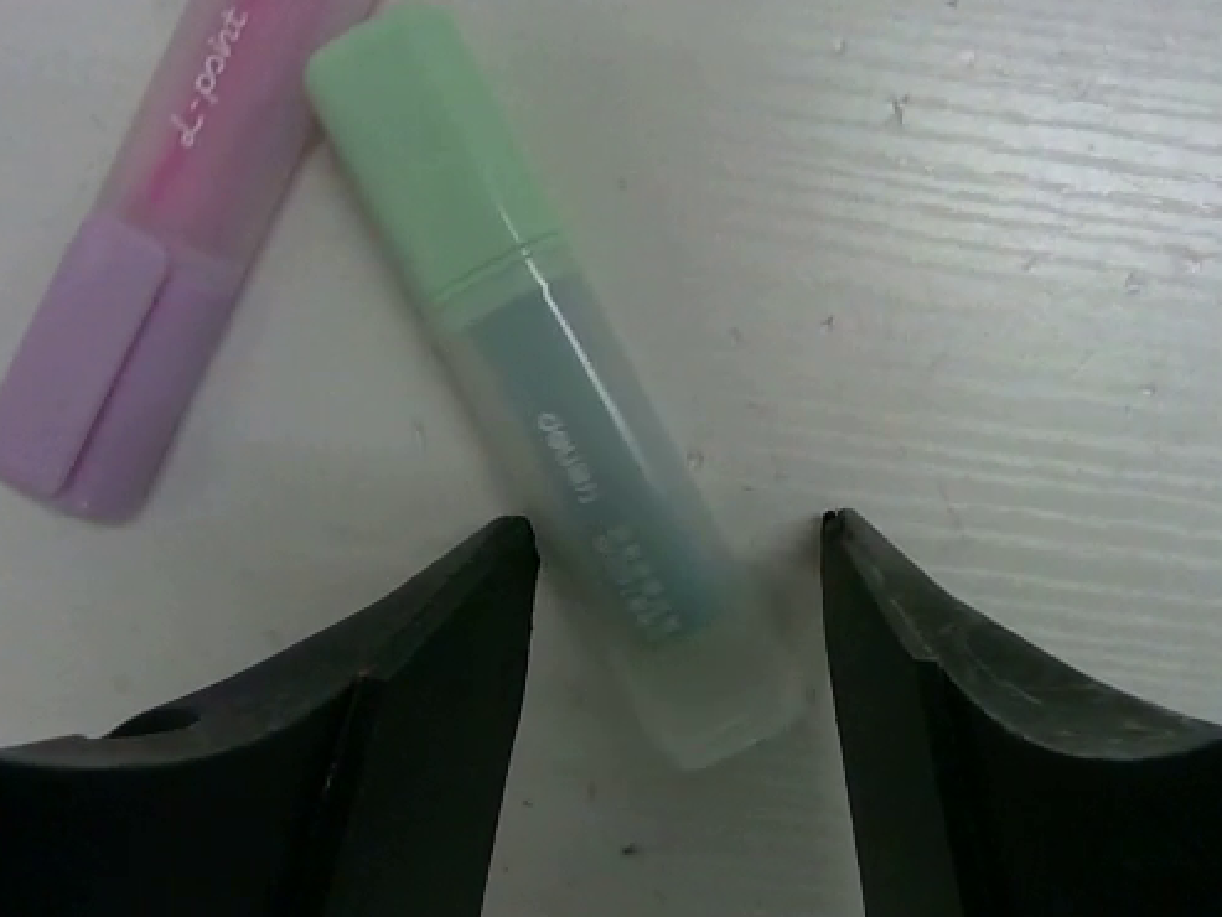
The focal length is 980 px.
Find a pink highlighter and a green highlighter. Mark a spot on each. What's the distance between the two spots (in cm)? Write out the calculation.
Pink highlighter: pixel (199, 154), depth: about 14.3 cm
Green highlighter: pixel (546, 377), depth: about 13.9 cm
Difference across the image: about 6.1 cm
Depth difference = 14.3 - 13.9 = 0.4 cm
Distance = sqrt(difference across the image^2 + depth difference^2) = sqrt(6.1^2 + 0.4^2) = 6.1 cm
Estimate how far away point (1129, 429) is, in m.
0.148
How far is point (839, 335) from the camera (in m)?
0.149
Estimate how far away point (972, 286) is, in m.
0.149
